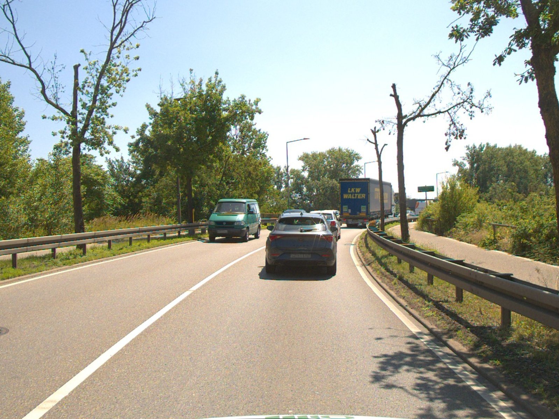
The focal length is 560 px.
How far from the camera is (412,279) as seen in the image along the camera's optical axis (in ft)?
37.2

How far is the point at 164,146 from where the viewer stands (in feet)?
92.6

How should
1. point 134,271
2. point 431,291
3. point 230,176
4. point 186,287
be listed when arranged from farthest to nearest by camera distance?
point 230,176 → point 134,271 → point 186,287 → point 431,291

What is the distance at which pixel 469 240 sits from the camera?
71.4 feet

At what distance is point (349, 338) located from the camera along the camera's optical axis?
273 inches

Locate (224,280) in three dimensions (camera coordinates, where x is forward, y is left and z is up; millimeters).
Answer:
(12273, 1196, -1477)

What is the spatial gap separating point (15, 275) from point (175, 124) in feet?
56.7

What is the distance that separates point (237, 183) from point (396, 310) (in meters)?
48.1

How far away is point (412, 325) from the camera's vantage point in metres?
7.66

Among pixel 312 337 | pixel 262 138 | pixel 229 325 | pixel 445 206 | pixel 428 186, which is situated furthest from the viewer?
pixel 262 138

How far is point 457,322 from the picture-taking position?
283 inches

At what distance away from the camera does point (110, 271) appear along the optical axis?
13.7 m

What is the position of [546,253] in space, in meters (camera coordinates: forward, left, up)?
(14.36, -6.81, -1.06)

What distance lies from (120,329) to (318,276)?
22.4ft

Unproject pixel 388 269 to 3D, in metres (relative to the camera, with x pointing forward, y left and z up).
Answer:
(13.44, -2.60, -1.37)

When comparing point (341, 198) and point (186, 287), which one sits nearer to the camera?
point (186, 287)

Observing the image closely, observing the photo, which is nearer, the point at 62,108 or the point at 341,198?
the point at 62,108

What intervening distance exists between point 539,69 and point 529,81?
1.95 feet

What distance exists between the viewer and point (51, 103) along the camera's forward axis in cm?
1818

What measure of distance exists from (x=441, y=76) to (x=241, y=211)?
44.5 ft

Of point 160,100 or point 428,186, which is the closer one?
point 160,100

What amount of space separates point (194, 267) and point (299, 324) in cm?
768

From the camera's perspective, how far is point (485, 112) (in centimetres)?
1711
